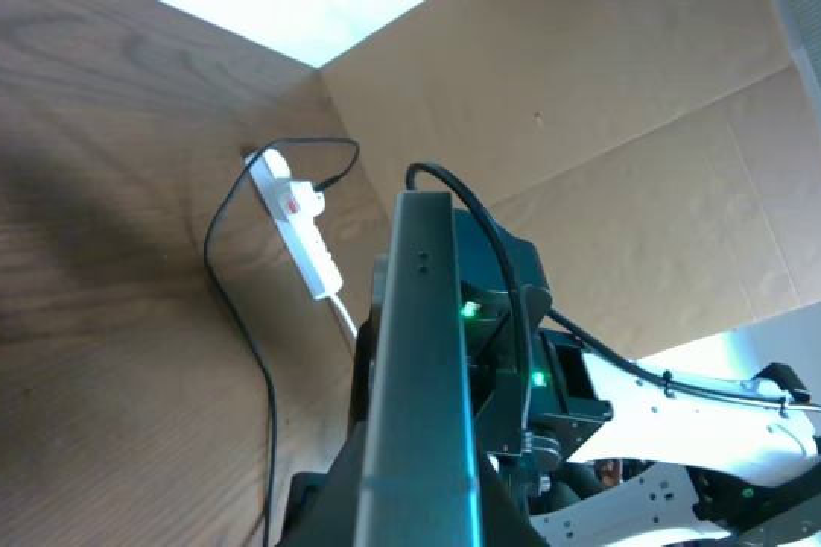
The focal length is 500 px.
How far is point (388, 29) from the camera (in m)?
1.003
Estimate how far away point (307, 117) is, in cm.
89.9
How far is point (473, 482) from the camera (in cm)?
6.6
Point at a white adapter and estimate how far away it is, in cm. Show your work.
Pixel: (292, 199)
Edges: (269, 151), (339, 287)
Apparent size = √((339 − 269)² + (287 − 151)²) = 153 px
Real size ≈ 20.3 cm
Depth = focal length × real size ÷ apparent size = 500 × 20.3 ÷ 153 = 66.3 cm
